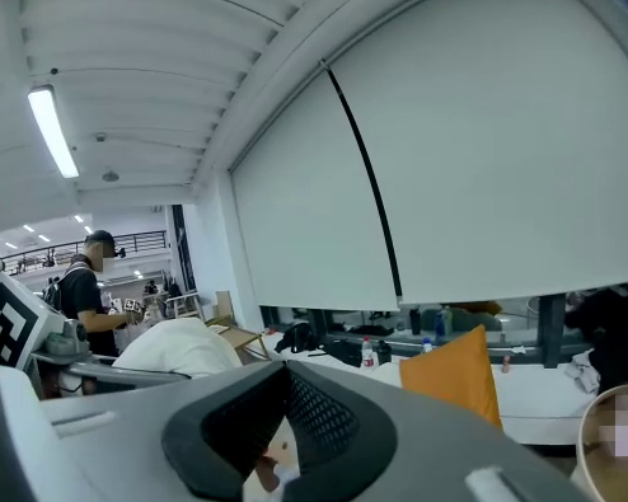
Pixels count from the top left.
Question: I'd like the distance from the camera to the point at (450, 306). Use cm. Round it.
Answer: Somewhere near 135 centimeters.

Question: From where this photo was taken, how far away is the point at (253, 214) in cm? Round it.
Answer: 206 centimeters, roughly.

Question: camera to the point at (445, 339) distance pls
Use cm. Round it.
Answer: It's about 115 centimeters away.

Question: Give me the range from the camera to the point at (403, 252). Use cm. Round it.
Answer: About 105 centimeters.

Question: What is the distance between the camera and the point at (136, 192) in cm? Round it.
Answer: Looks like 221 centimeters.

